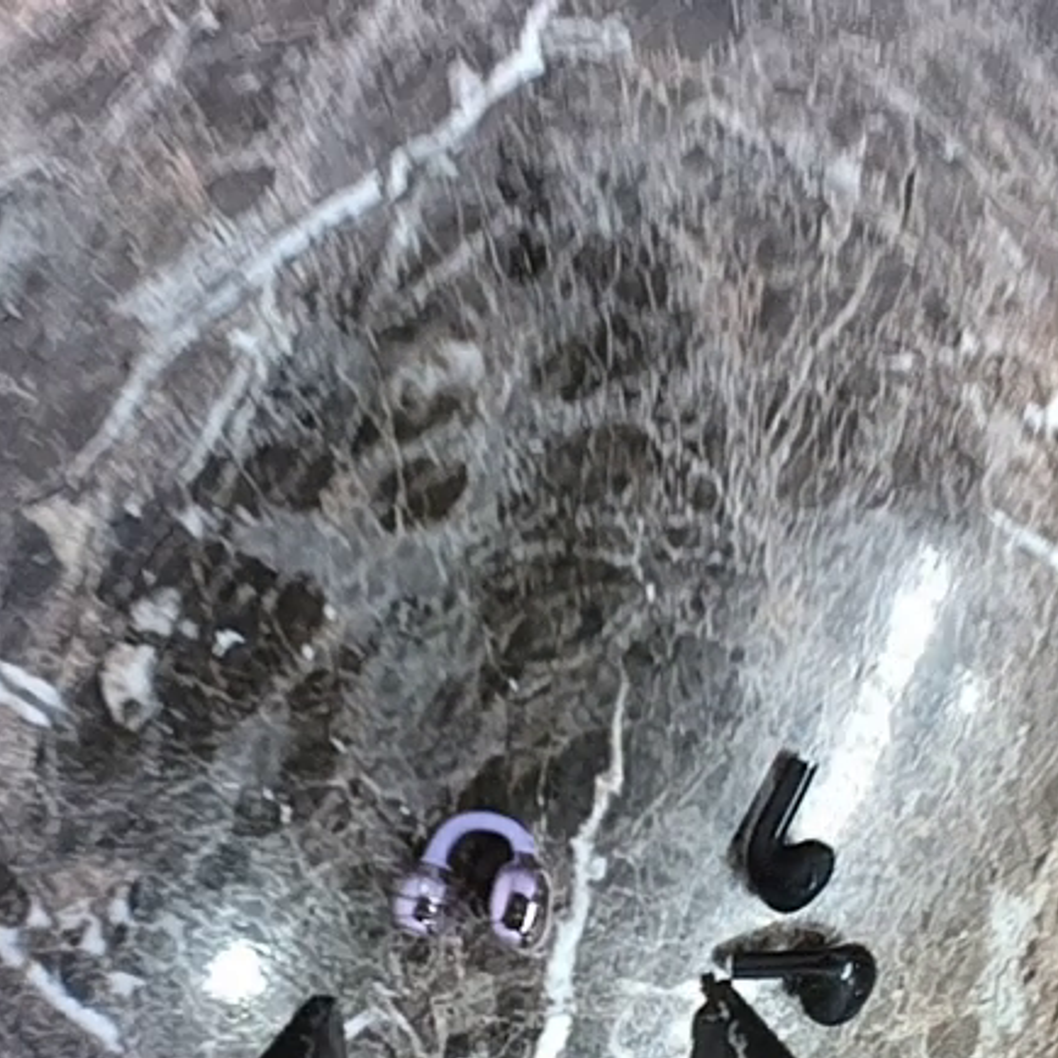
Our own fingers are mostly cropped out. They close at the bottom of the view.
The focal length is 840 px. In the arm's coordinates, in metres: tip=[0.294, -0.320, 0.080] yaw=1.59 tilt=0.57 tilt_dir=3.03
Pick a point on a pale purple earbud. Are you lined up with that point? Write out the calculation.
Pale purple earbud: pixel (520, 905)
Spot straight below the gripper: (497, 925)
Offset right in the image ≈ 0.004 m
Offset up in the image ≈ 0.004 m
Image right, in the arm's axes = (cos(yaw), sin(yaw)) = (cos(1.59), sin(1.59)) = (-0.019, 1.000)
Image up, in the arm's axes = (-sin(yaw), cos(yaw)) = (-1.000, -0.019)
Move = offset right * image right + offset up * image up = 0.004 * (-0.019, 1.000) + 0.004 * (-1.000, -0.019) = (-0.004, 0.004) m
Target = tip + move = (0.294, -0.320) + (-0.004, 0.004) = (0.290, -0.316) m
Length of the move = sqrt((-0.004)^2 + 0.004^2) = 0.006 m
Lined up (within 0.02 m)? 0.006 < 0.02, so yes
